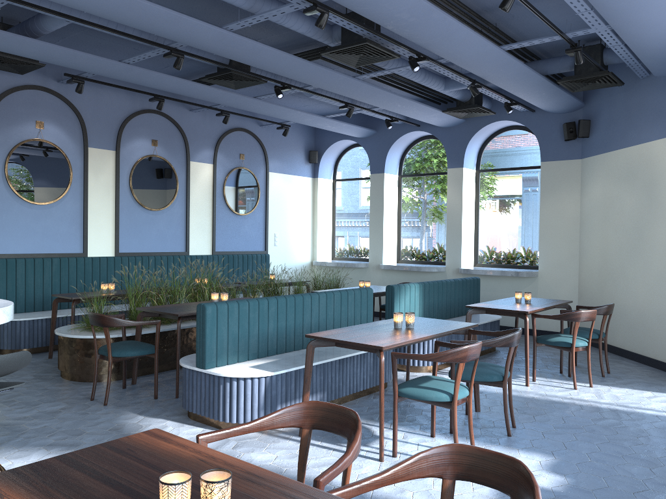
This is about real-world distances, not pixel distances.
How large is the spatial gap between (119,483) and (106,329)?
3526 millimetres

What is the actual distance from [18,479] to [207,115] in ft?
28.0

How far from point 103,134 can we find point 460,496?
7.02m

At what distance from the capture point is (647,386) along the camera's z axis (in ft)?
19.3

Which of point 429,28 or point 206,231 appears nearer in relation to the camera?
point 429,28

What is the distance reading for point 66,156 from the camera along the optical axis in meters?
7.78

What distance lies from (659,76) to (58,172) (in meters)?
7.62

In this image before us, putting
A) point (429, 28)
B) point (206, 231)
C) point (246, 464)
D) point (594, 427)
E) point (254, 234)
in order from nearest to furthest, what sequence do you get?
point (246, 464)
point (594, 427)
point (429, 28)
point (206, 231)
point (254, 234)

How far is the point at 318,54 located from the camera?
24.0 ft

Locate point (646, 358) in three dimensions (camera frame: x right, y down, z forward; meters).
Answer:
(3.75, 1.31, 6.89)

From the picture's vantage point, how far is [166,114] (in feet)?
29.4

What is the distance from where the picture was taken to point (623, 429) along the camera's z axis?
451 centimetres

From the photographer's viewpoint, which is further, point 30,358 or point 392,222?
point 392,222

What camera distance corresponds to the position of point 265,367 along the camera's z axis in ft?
14.8

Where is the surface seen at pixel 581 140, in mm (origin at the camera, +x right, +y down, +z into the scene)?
(3649, -1607, 8459)

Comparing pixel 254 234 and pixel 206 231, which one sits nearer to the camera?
pixel 206 231

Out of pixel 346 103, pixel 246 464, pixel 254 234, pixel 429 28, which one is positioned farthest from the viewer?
pixel 254 234

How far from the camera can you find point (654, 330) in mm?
6790

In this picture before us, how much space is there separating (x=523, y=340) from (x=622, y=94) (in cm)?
363

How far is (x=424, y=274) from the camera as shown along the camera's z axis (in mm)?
10137

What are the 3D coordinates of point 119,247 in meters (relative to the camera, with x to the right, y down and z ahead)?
(-3.12, -0.03, 8.45)

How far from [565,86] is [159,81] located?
199 inches

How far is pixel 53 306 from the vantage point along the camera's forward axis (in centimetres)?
675
